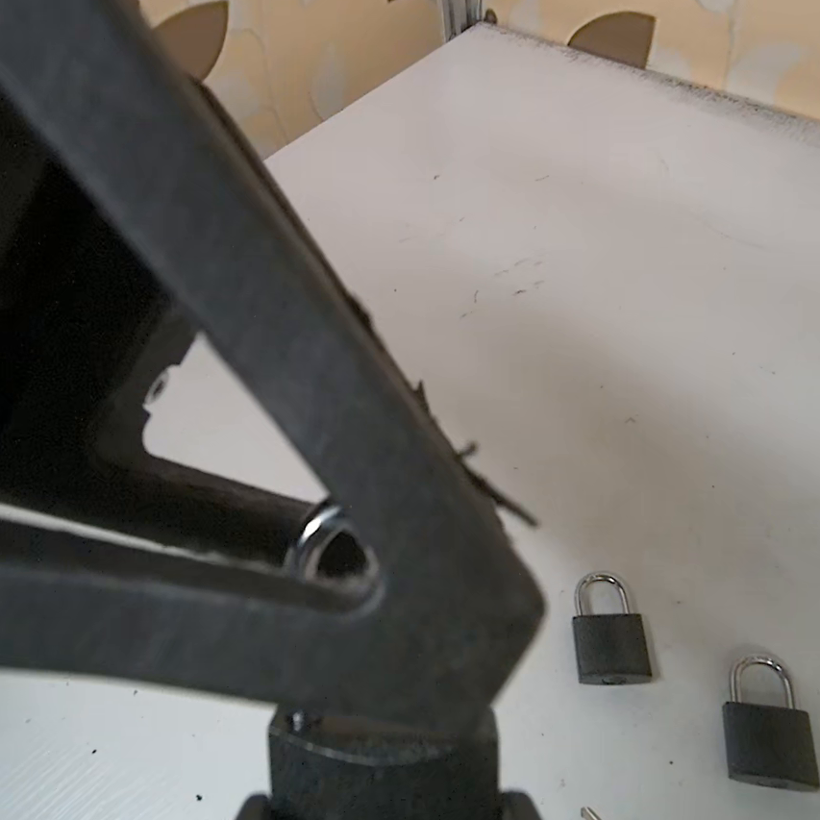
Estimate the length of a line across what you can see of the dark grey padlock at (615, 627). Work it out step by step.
Actual size ≈ 3.2 cm
Opposite edges: (573, 634), (642, 624)
Size in pixels = √((642 - 573)² + (634 - 624)²) = 70 px
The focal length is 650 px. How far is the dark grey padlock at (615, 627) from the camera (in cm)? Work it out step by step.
Depth = focal length × actual size / size in pixels = 650 × 3.2 / 70 = 29.7 cm
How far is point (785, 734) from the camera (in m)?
0.264
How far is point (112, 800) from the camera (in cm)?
31.0
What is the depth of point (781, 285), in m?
0.418
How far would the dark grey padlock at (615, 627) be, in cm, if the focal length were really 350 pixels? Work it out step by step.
Depth = focal length × actual size / size in pixels = 350 × 3.2 / 70 = 16.0 cm
